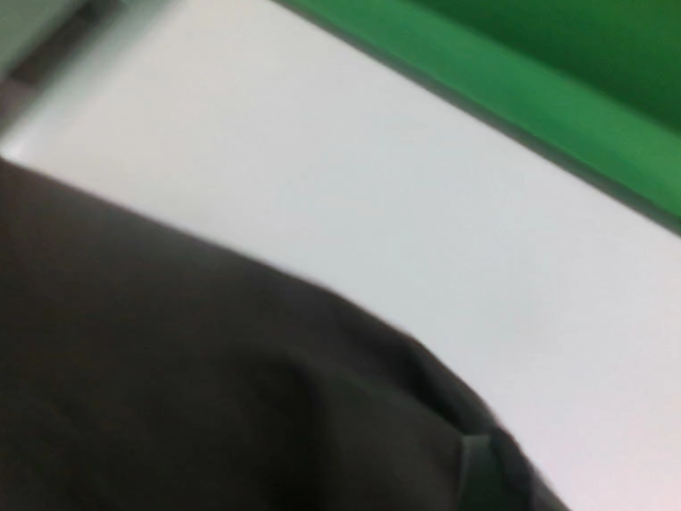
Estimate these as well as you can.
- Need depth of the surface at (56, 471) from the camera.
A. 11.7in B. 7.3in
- B
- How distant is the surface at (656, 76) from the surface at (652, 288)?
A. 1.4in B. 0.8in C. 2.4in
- C
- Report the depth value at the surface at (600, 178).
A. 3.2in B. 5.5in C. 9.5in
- C
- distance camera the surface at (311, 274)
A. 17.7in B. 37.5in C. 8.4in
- C
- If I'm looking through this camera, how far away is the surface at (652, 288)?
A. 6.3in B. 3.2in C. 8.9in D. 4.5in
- C
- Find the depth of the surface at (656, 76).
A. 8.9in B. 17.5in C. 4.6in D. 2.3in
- A
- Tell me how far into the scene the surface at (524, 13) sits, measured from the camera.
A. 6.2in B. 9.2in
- B
